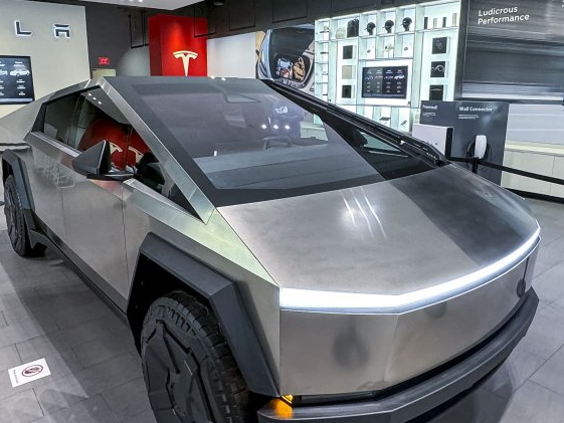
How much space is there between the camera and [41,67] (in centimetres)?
955

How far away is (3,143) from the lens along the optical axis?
336 cm

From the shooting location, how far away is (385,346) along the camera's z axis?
3.63ft

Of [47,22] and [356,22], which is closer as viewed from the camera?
[356,22]

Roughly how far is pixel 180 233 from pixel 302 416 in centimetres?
63

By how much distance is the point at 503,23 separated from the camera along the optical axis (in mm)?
5789

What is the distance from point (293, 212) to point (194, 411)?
64cm

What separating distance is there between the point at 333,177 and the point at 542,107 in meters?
5.05

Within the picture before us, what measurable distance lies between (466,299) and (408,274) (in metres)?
0.19

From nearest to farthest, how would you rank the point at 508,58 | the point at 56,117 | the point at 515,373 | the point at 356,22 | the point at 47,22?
the point at 515,373 < the point at 56,117 < the point at 508,58 < the point at 356,22 < the point at 47,22

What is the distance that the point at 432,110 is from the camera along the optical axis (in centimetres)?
512

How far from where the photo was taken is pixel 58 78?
9841mm

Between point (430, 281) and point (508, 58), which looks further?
point (508, 58)

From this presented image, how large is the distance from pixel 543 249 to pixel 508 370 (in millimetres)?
2026

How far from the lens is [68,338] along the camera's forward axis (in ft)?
7.79

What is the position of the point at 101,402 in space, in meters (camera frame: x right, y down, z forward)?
(-0.74, 0.78, 1.88)

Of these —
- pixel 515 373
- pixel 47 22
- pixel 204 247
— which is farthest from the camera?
pixel 47 22

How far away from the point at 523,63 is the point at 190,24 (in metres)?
7.15

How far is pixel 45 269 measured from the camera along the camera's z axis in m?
3.24

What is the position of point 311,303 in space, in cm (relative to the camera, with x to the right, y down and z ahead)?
(7, 21, 108)

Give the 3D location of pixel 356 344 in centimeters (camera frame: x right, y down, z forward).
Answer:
(17, 31, 110)

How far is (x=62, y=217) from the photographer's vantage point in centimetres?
235

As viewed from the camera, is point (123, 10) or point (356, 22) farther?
point (123, 10)
